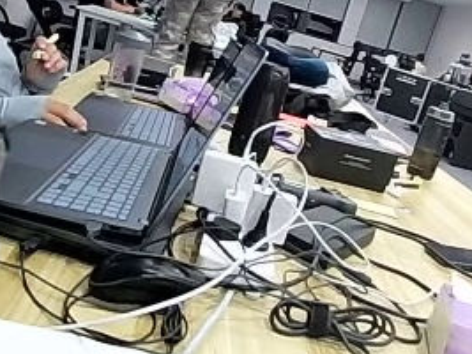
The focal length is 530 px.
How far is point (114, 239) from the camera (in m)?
0.60
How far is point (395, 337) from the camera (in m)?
0.61
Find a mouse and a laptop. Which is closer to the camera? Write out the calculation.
Mouse: at (126, 280), depth ≈ 52.1 cm
Laptop: at (85, 184), depth ≈ 71.8 cm
Comparison: 52.1 < 71.8
Closer to the camera: mouse
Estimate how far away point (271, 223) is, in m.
0.70
